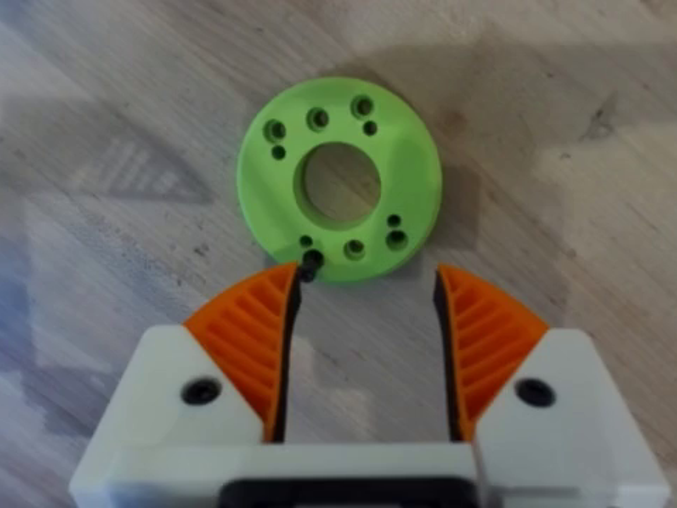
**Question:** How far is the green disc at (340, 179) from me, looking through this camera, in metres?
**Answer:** 0.238

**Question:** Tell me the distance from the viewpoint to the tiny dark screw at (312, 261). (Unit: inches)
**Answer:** 9.2

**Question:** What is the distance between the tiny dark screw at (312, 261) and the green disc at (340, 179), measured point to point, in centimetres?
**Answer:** 4.0

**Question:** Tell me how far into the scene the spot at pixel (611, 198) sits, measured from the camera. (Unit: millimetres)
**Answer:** 228

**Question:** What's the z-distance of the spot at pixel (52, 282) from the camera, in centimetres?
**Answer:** 27.5

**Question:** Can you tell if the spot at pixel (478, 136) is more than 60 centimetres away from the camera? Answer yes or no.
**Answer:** no

